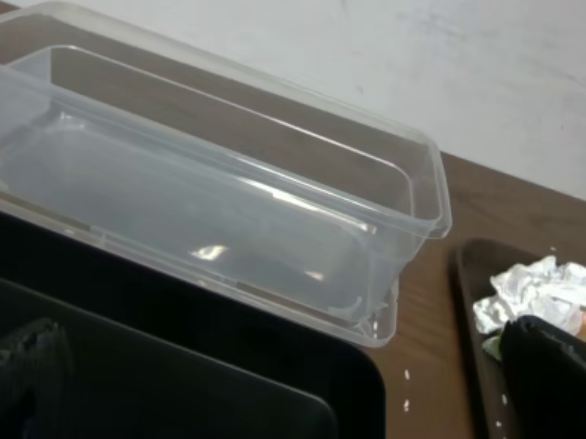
does the tool need to go right to center on the black tray located at (x=196, y=367)
A) Yes B) No
Answer: B) No
Compute the distance along the gripper's forward axis from the finger tips to the black tray located at (x=196, y=367).
A) 12.3 centimetres B) 6.4 centimetres
Answer: A) 12.3 centimetres
